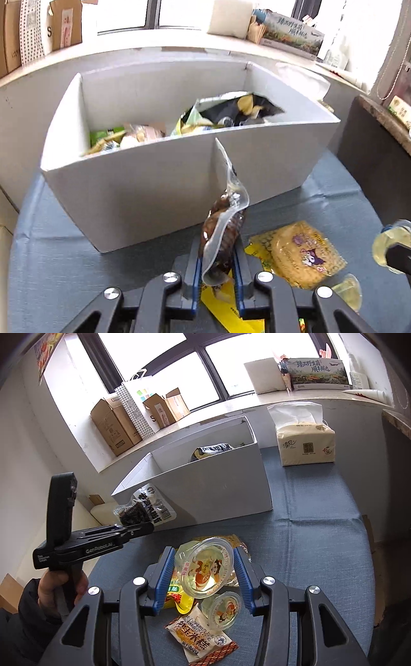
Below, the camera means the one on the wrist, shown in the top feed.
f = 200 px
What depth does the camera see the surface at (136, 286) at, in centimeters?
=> 14.8cm.
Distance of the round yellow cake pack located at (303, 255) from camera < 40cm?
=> Yep.
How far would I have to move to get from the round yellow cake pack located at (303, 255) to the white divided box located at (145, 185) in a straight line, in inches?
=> 6.5in.
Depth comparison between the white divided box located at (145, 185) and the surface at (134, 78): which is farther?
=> The surface at (134, 78).
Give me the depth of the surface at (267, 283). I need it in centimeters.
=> 6.8cm.
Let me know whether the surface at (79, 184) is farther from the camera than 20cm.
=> Nope.
